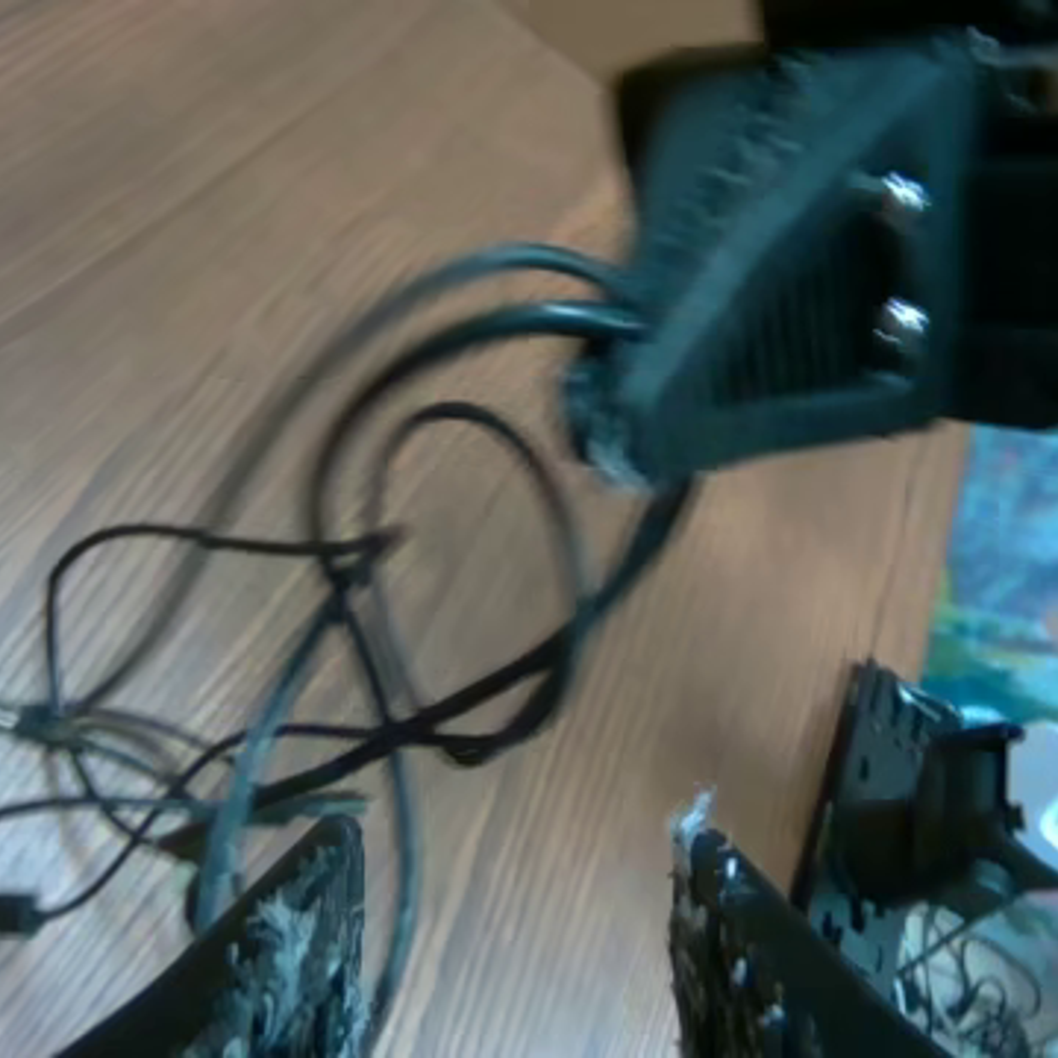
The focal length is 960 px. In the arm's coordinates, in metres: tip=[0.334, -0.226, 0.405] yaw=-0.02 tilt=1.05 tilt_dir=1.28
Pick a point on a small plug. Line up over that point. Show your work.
Small plug: pixel (4, 912)
Where the gripper would land: (130, 1033)
Gap right in the image ≈ -0.063 m
Gap up in the image ≈ 0.046 m
Image right, in the arm's axes = (cos(yaw), sin(yaw)) = (cos(-0.02), sin(-0.02)) = (1.000, -0.020)
Image up, in the arm's axes = (-sin(yaw), cos(yaw)) = (0.020, 1.000)
Move = gap right × image right + gap up × image up = -0.063 × (1.000, -0.020) + 0.046 × (0.020, 1.000) = (-0.062, 0.047) m
Target = tip + move = (0.334, -0.226) + (-0.062, 0.047) = (0.272, -0.179) m
Distance to move = √((-0.062)² + 0.047²) = 0.078 m
Lined up before moving (within 0.02 m)? 0.078 ≥ 0.02, so no
